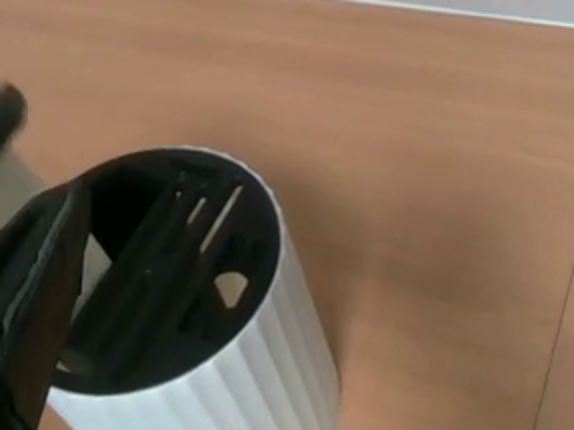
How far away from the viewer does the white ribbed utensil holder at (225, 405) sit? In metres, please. That's 0.319 metres.
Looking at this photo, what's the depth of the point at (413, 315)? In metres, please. About 0.463 metres.
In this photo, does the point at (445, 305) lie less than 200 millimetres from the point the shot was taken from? No.
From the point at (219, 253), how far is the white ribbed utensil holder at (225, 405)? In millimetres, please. Best guess: 76 millimetres.
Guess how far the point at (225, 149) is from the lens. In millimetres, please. 609 millimetres from the camera.
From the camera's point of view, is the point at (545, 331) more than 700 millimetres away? No.
